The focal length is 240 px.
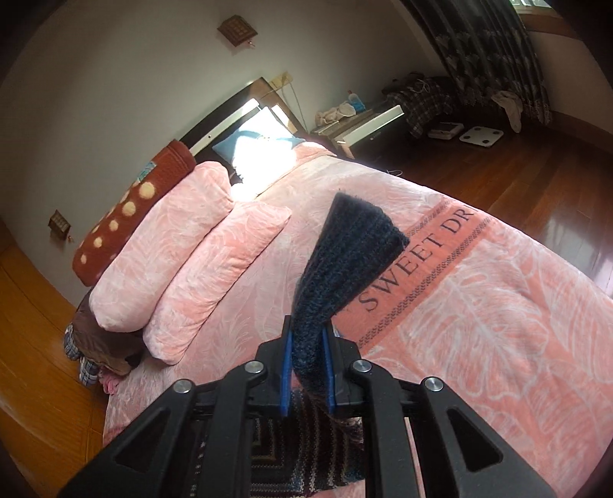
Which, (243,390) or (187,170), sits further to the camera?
(187,170)

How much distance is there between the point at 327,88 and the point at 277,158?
0.791 metres

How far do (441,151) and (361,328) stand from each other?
1.530 metres

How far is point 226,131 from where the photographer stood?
51.55 inches

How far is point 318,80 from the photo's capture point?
1.336 meters

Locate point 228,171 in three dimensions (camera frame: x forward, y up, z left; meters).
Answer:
(1.337, 0.555, 0.481)

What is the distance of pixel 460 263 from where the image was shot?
1.058 ft

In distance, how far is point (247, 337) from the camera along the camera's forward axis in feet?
1.616

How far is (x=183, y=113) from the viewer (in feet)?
4.017

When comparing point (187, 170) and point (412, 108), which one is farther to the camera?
point (412, 108)

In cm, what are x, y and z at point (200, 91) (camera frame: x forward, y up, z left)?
(117.9, 115.5, 71.8)

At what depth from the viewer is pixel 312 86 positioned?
4.434 ft

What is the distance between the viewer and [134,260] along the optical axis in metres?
0.495

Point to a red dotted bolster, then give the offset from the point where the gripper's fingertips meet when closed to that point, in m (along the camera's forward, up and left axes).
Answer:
(130, 207), offset (0.367, 0.182, 0.479)

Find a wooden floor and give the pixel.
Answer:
(517, 176)

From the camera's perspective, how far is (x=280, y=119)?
1356mm

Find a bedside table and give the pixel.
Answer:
(360, 126)

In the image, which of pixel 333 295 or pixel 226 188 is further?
pixel 226 188

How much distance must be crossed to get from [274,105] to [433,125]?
124.7 cm

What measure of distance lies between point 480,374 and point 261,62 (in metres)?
1.877
